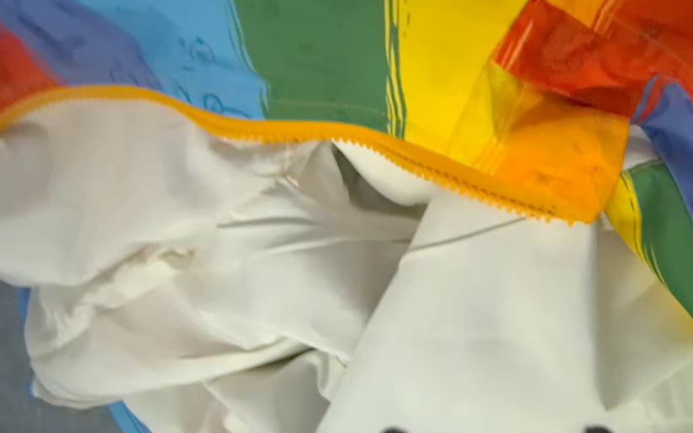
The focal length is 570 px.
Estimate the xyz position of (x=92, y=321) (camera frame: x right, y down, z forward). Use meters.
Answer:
(-0.099, 0.038, 0.278)

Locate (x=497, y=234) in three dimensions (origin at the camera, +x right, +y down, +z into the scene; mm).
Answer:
(49, 5, 178)

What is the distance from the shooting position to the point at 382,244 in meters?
0.22

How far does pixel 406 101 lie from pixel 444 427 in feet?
0.33

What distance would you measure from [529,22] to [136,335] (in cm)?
19.8

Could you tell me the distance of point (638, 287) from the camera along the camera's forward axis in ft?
0.56

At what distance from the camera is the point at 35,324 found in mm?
298

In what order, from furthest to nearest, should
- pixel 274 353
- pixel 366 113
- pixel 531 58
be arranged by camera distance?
pixel 274 353, pixel 366 113, pixel 531 58

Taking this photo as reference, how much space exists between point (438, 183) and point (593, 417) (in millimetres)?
86

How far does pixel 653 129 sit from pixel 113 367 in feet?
0.76

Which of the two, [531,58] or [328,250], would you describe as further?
[328,250]

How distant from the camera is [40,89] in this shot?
24.9 centimetres

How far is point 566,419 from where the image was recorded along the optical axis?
0.18m

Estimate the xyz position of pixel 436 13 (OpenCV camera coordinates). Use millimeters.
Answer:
(28, -58, 167)

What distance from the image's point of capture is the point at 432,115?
0.17 m

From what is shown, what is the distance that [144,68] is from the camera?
0.739 feet

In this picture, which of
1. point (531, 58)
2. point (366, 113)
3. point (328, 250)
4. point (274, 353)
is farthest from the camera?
point (274, 353)

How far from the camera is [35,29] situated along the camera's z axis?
23.9 cm

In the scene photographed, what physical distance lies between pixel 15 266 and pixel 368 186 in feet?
0.47

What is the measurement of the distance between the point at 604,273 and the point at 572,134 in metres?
0.05

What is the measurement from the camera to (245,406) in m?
0.25

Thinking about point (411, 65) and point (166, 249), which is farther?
point (166, 249)

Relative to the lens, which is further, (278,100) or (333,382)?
(333,382)
